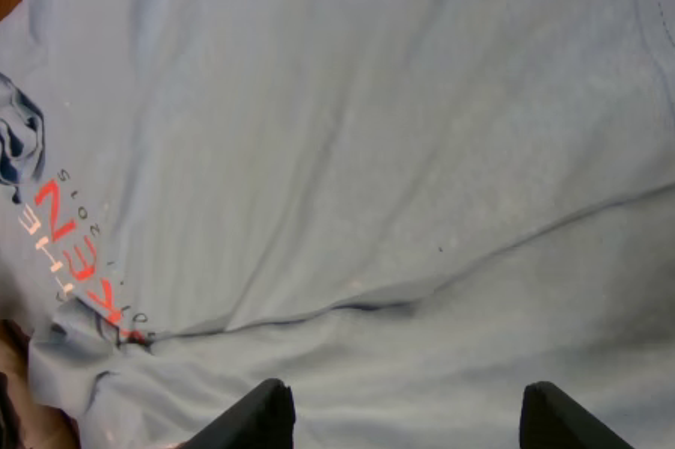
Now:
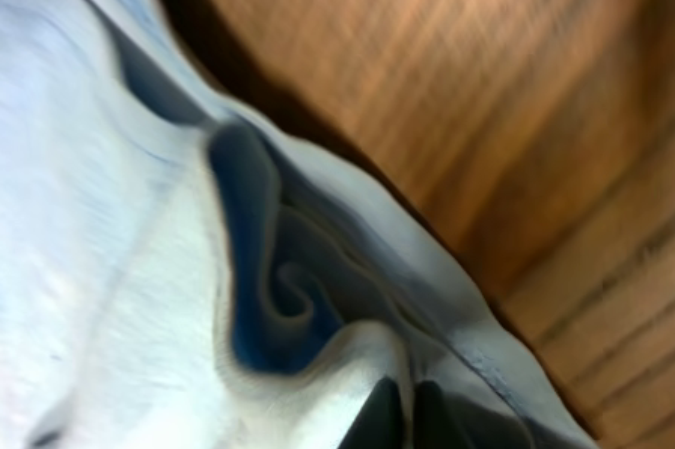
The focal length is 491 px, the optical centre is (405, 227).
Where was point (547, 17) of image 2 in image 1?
out of view
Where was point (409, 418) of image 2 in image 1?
on the gripper
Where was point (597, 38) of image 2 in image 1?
out of view
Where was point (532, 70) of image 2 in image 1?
out of view
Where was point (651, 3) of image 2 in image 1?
out of view
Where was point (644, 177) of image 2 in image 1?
out of view
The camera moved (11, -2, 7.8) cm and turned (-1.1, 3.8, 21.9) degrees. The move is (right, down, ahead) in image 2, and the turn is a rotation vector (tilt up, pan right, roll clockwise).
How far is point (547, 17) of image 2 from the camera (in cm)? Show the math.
Same point in image 1: out of view, so can't triangulate
Depth by eye ≈ 6.6 cm
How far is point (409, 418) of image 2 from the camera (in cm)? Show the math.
Same point in image 1: it moves with the camera, so can't triangulate
Depth by eye ≈ 8.3 cm
